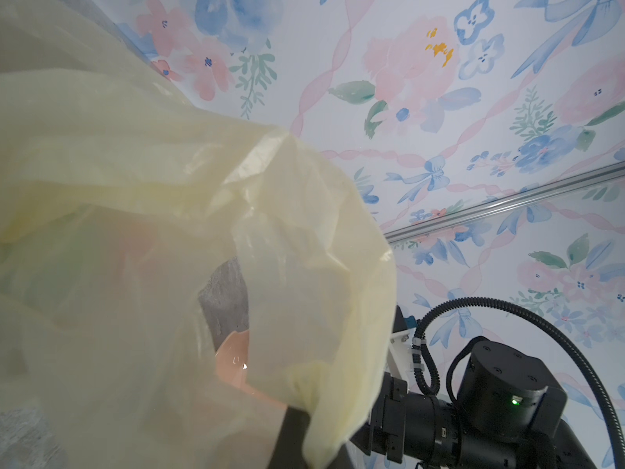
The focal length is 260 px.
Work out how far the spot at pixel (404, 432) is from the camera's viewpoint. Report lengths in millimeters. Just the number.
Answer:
223
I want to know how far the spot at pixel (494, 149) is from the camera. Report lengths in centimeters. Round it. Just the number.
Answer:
68
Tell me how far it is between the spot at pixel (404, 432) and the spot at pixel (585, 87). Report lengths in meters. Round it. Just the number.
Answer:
0.74
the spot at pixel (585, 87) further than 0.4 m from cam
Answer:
Yes.
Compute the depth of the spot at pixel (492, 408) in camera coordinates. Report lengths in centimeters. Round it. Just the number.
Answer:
21
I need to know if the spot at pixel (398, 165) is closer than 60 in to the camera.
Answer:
Yes.
